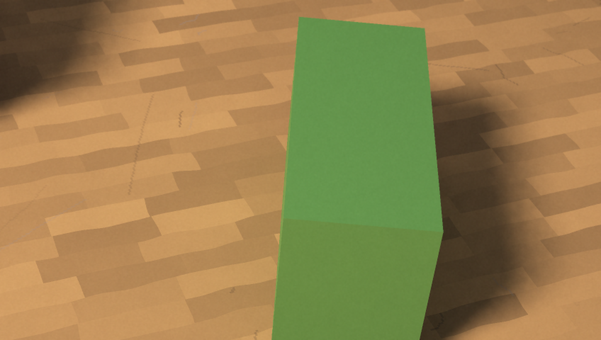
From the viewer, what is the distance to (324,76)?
340 mm

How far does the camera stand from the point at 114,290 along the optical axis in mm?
336

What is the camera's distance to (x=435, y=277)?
35.2cm

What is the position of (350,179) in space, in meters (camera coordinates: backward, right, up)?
(-0.302, 0.014, -0.003)

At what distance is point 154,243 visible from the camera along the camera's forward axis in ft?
1.160

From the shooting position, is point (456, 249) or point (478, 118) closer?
point (456, 249)

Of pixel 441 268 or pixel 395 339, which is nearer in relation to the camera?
pixel 395 339

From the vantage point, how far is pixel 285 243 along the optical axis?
0.963 feet

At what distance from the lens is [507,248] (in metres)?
0.365

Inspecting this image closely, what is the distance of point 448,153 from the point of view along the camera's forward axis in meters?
0.403

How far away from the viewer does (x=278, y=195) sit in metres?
0.377

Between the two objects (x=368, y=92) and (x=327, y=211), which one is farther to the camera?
(x=368, y=92)

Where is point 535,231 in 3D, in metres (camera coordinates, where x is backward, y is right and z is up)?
(-0.373, 0.080, -0.021)

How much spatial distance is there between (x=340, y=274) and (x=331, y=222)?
0.063 ft

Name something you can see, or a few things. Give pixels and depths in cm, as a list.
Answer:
- block (358,186): 30.0 cm

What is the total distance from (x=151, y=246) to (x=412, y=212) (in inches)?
3.86

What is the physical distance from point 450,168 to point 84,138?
0.431ft

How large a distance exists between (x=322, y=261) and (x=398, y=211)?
0.025 metres
